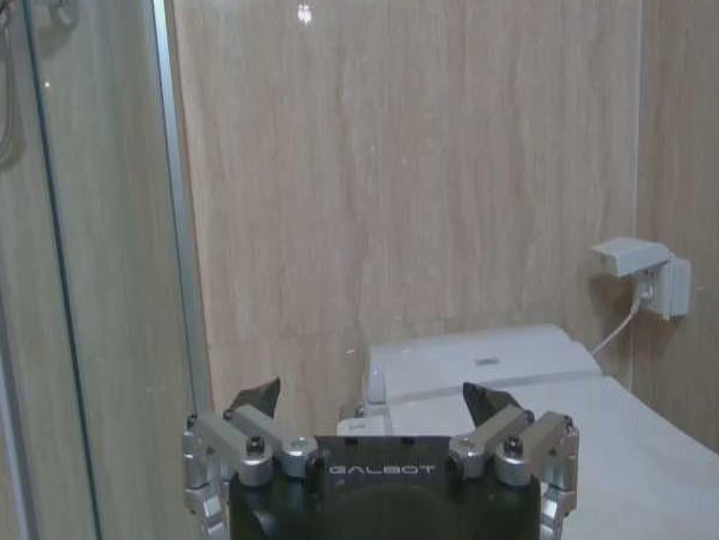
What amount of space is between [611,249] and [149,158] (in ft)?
3.306

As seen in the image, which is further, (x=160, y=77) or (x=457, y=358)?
(x=160, y=77)

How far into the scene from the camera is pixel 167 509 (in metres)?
0.840

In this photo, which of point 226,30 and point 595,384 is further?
point 226,30

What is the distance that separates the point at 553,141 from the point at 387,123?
1.299ft

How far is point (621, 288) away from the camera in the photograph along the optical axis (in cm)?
92.8

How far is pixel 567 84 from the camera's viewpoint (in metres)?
0.884

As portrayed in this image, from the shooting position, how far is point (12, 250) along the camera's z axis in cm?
86.9

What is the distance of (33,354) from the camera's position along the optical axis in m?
0.872

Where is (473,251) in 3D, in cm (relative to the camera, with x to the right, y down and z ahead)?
(27.2, -3.2, 91.2)

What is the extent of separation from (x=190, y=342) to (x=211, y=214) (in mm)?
230

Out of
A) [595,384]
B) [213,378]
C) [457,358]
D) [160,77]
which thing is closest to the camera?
[595,384]

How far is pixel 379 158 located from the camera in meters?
0.878

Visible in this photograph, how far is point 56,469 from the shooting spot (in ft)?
2.887

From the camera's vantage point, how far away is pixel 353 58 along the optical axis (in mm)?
852

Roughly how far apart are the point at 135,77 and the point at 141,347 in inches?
16.63

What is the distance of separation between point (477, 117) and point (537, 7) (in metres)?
0.225

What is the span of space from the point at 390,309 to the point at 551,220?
1.381ft

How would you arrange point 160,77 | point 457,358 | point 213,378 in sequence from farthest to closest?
point 213,378 → point 160,77 → point 457,358

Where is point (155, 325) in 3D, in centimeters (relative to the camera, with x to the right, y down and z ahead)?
(-43.7, 8.9, 81.1)

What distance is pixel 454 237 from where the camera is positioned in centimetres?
90.6

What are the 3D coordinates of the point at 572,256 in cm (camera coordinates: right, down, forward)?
(52.0, -2.5, 92.5)

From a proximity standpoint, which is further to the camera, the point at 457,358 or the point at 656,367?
the point at 656,367
